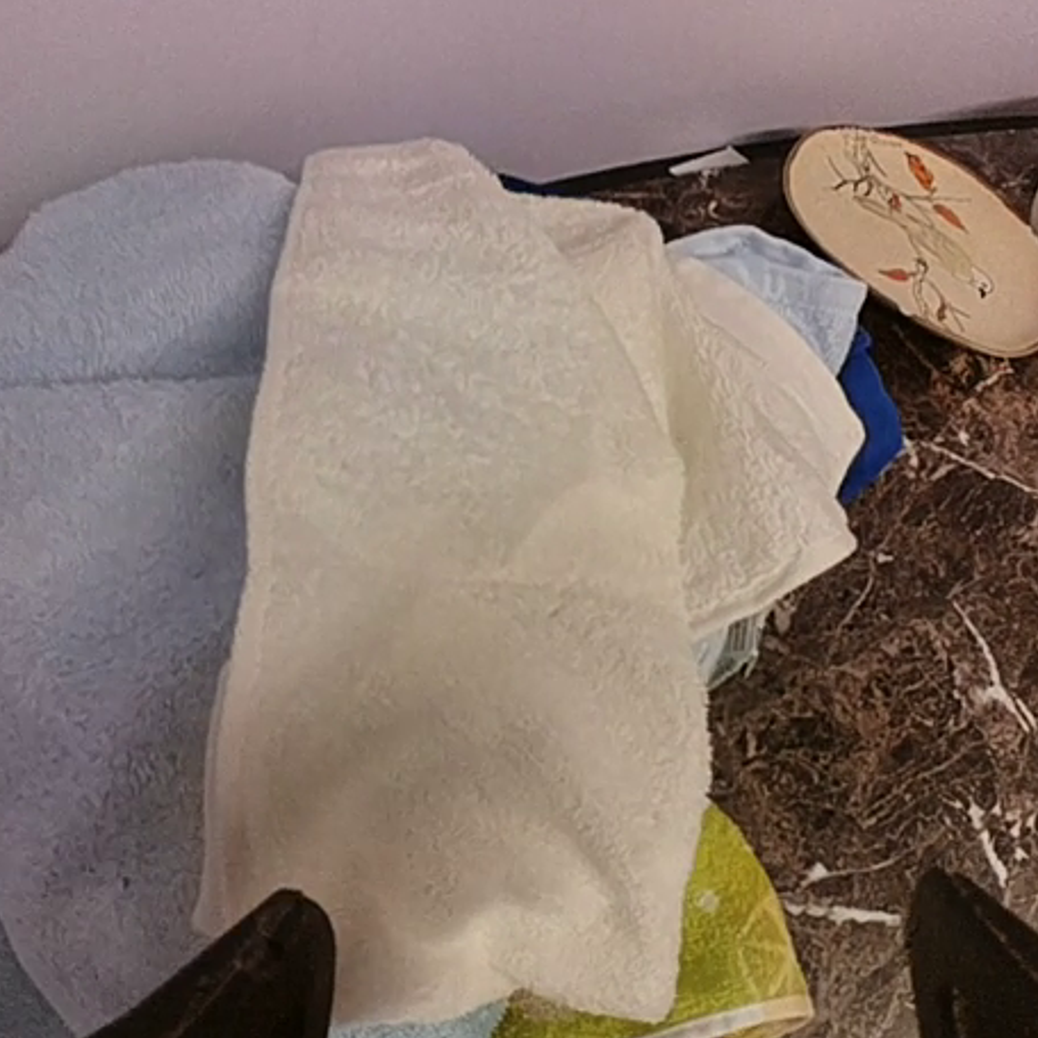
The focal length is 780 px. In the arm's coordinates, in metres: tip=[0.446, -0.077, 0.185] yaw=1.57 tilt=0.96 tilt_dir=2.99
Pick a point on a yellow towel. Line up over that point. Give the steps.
Yellow towel: pixel (743, 984)
Spot straight below the gripper: (547, 933)
Error right in the image ≈ 0.058 m
Error up in the image ≈ -0.016 m
Image right, in the arm's axes = (cos(yaw), sin(yaw)) = (cos(1.57), sin(1.57)) = (0.001, 1.000)
Image up, in the arm's axes = (-sin(yaw), cos(yaw)) = (-1.000, 0.001)
Move = error right × image right + error up × image up = 0.058 × (0.001, 1.000) + (-0.016) × (-1.000, 0.001) = (0.016, 0.058) m
Goal = tip + move = (0.446, -0.077) + (0.016, 0.058) = (0.462, -0.019) m
Distance to move = √(0.016² + 0.058²) = 0.060 m
Lined up before moving (within 0.02 m)? 0.060 ≥ 0.02, so no
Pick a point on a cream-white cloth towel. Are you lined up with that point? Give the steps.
Cream-white cloth towel: pixel (520, 481)
Spot straight below the gripper: (547, 933)
Error right in the image ≈ -0.013 m
Error up in the image ≈ 0.092 m
Image right, in the arm's axes = (cos(yaw), sin(yaw)) = (cos(1.57), sin(1.57)) = (0.001, 1.000)
Image up, in the arm's axes = (-sin(yaw), cos(yaw)) = (-1.000, 0.001)
Move = error right × image right + error up × image up = -0.013 × (0.001, 1.000) + 0.092 × (-1.000, 0.001) = (-0.092, -0.013) m
Goal = tip + move = (0.446, -0.077) + (-0.092, -0.013) = (0.354, -0.090) m
Distance to move = √((-0.092)² + (-0.013)²) = 0.093 m
Lined up (within 0.02 m)? 0.093 ≥ 0.02, so no
